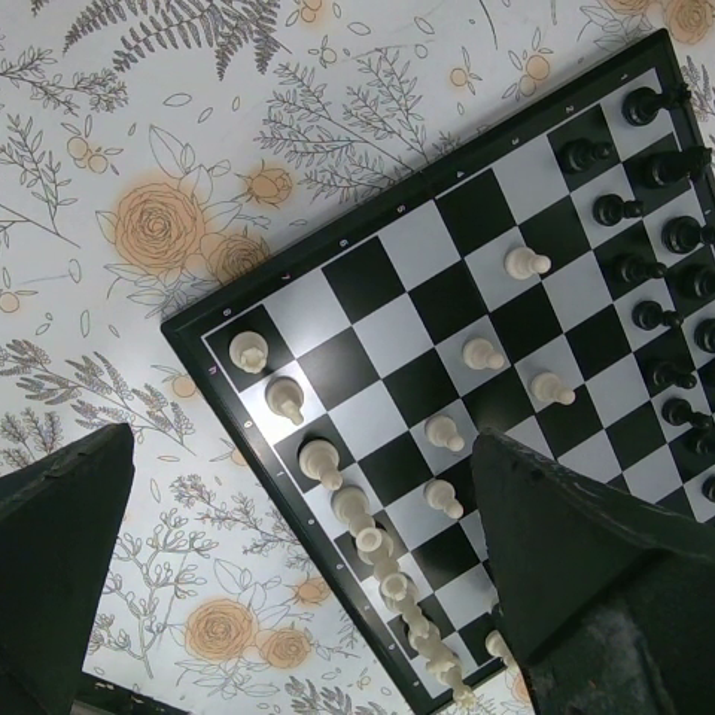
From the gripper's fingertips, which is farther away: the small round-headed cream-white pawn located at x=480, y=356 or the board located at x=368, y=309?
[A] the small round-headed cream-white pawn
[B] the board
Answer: A
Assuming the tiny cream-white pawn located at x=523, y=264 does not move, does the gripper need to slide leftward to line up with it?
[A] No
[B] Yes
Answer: A
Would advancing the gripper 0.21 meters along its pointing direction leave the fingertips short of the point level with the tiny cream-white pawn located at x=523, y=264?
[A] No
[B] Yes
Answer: A
